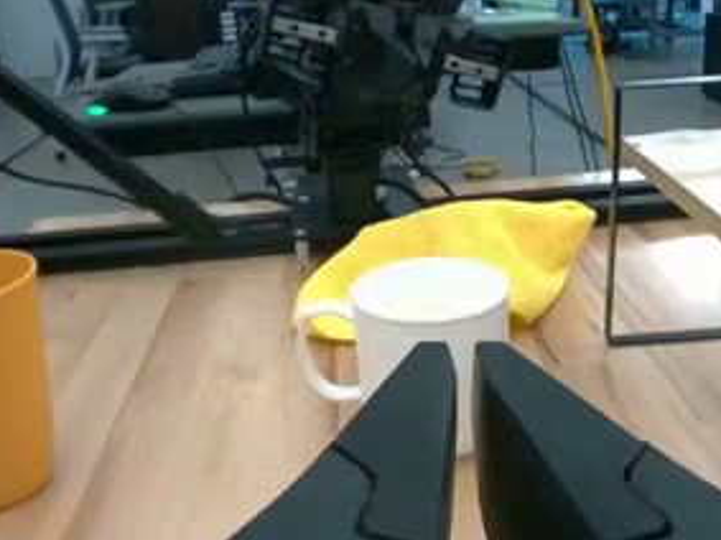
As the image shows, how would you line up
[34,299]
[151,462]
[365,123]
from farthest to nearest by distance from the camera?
1. [365,123]
2. [151,462]
3. [34,299]

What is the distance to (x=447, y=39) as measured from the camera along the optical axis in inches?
24.09

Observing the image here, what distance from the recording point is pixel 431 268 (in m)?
0.474

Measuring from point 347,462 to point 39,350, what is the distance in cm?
40.9

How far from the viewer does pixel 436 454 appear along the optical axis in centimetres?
7.4

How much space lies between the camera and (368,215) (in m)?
0.744

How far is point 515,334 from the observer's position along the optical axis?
1.909ft

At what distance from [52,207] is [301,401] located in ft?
1.769

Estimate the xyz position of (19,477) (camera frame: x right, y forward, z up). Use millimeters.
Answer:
(-181, 446, -110)

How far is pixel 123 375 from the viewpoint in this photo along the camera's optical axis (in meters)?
0.575

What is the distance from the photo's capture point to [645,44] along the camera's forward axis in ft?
15.023

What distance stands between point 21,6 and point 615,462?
5.825 meters

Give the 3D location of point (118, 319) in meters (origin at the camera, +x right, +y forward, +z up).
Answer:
(-0.193, 0.668, -0.039)

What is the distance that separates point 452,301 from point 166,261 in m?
0.413

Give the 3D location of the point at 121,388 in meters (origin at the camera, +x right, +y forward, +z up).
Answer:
(-0.160, 0.560, -0.079)

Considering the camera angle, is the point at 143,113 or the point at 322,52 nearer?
the point at 322,52

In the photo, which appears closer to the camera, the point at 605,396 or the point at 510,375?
the point at 510,375

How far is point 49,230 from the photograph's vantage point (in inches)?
33.92

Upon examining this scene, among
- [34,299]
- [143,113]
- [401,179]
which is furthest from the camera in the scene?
[143,113]

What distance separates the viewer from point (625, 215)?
2.568ft

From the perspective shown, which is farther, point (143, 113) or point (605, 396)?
point (143, 113)

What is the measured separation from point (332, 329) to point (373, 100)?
0.583 ft

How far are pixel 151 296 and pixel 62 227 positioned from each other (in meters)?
0.226
